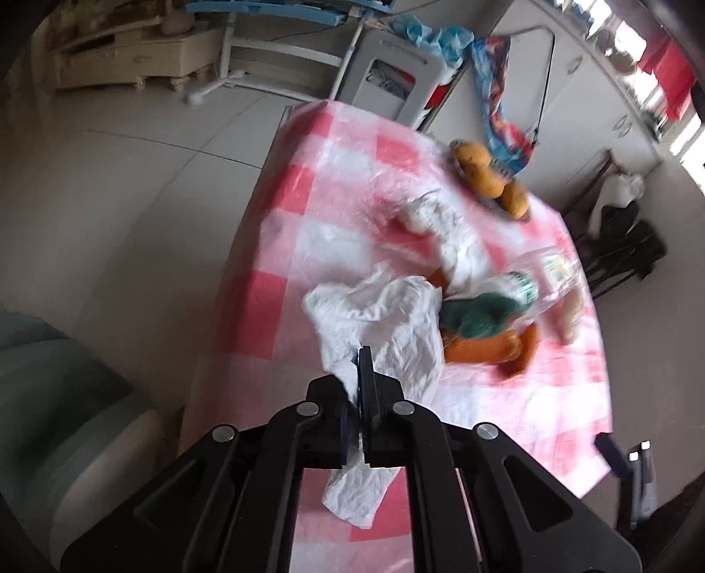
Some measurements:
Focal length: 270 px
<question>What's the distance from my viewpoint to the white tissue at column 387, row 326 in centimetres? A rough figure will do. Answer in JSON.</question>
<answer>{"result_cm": 13}</answer>
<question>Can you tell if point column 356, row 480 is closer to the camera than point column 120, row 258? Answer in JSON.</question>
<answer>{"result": true}</answer>
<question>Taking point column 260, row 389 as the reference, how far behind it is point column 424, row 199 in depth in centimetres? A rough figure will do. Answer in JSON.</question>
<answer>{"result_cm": 10}</answer>
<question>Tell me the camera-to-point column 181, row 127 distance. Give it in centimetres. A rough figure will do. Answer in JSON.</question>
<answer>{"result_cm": 77}</answer>
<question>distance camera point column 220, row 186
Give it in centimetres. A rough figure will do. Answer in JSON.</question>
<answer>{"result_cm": 71}</answer>
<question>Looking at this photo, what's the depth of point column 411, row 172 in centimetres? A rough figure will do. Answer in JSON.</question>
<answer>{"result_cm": 28}</answer>
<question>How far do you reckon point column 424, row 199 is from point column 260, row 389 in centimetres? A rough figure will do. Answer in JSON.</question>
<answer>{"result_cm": 21}</answer>
